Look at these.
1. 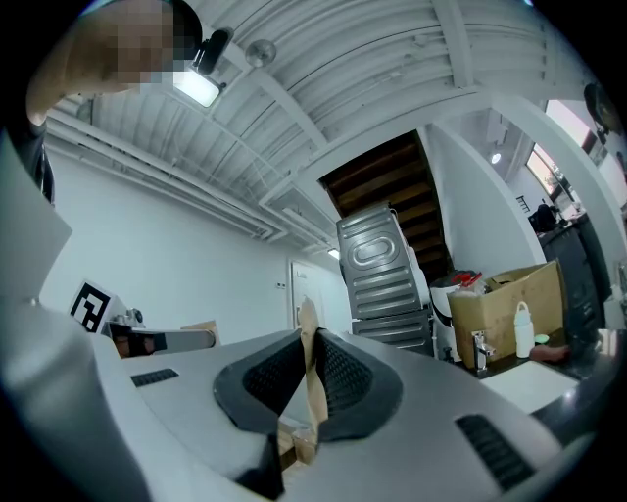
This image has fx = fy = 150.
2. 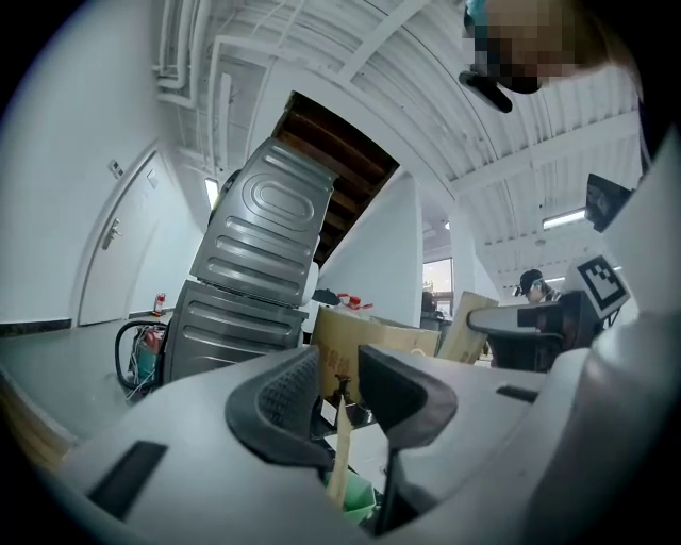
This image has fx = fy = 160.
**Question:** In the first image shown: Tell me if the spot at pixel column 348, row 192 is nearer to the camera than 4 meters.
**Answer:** yep

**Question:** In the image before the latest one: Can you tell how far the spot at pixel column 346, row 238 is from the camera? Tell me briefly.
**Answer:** Somewhere near 1.17 meters.

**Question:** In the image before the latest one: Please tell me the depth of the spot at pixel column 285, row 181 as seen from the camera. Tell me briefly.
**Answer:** Somewhere near 1.50 meters.

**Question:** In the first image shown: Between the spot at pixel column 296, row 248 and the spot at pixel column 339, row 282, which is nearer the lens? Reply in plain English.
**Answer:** The spot at pixel column 296, row 248, by the look of it.

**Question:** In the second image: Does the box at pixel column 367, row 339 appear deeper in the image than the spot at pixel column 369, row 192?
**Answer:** nope

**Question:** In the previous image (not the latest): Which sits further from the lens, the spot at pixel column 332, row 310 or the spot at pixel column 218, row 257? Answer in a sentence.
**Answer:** The spot at pixel column 332, row 310 is the more distant one.

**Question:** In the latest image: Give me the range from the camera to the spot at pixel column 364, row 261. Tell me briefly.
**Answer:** Maybe 1.77 meters.

